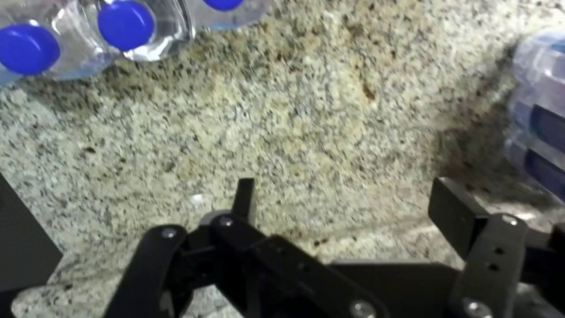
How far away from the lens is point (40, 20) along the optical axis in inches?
8.69

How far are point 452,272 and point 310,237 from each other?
358 millimetres

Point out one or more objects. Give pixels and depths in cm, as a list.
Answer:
- blue caps [28, 48]: 19.7 cm

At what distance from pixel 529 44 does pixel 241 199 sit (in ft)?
1.472

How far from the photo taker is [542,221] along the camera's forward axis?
1.392 ft

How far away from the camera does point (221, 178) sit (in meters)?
0.479

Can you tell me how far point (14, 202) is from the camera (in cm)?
47.1

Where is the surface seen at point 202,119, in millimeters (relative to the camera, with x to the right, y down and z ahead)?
(-108, -54, 427)

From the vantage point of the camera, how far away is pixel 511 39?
40.9 centimetres

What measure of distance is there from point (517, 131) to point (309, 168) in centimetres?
30.2

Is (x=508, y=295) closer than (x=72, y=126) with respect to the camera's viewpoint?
Yes

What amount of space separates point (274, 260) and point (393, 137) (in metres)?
0.419

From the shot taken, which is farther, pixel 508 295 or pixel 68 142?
pixel 68 142

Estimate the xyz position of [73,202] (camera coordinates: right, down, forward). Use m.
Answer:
(-0.311, 0.063, 0.476)

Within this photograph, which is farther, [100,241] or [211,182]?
[100,241]

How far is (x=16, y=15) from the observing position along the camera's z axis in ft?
0.786

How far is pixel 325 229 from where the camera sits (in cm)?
45.5

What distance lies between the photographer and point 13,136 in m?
0.415
